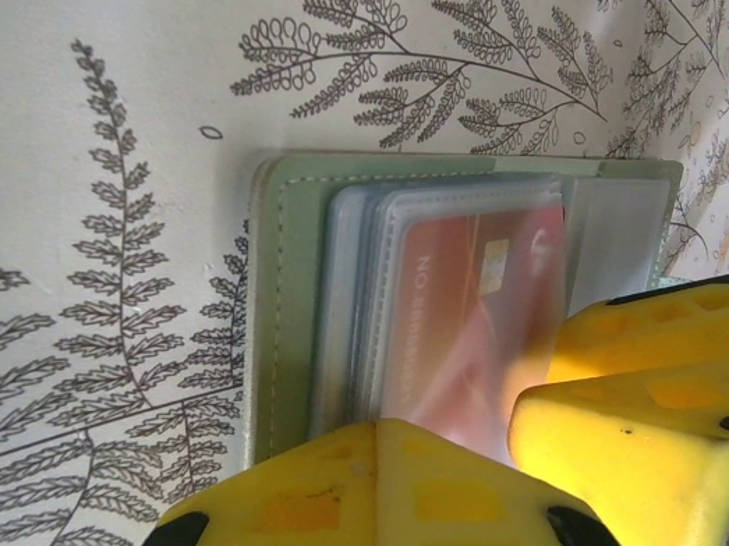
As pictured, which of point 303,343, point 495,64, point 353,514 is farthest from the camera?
point 495,64

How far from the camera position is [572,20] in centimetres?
12.2

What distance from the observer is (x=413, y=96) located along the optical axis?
0.312ft

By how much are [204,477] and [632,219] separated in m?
0.134

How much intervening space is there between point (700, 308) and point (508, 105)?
0.064 meters

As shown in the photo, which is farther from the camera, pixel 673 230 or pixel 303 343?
pixel 673 230

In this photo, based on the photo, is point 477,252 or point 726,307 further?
point 726,307

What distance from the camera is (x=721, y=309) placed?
0.391ft

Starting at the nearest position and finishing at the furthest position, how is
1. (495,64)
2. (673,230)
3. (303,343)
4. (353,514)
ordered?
(353,514) < (303,343) < (495,64) < (673,230)

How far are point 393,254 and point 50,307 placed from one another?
4.7 cm

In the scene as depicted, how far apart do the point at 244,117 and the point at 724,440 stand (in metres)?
0.082

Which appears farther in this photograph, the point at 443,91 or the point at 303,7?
the point at 443,91

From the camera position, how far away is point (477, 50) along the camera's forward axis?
0.103m

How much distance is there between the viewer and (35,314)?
2.53 inches

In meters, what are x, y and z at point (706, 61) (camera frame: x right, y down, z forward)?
(0.118, -0.073, 0.182)

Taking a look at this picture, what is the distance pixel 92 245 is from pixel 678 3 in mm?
173

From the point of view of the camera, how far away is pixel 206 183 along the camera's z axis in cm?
7.4

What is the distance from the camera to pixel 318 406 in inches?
3.52

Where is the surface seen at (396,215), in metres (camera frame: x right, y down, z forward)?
(0.005, -0.009, 0.083)

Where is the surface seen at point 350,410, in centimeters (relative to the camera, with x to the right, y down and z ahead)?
(-0.2, 2.3, 9.3)

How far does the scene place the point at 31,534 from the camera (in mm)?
72

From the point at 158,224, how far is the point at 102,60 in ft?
0.069

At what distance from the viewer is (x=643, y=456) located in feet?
0.281
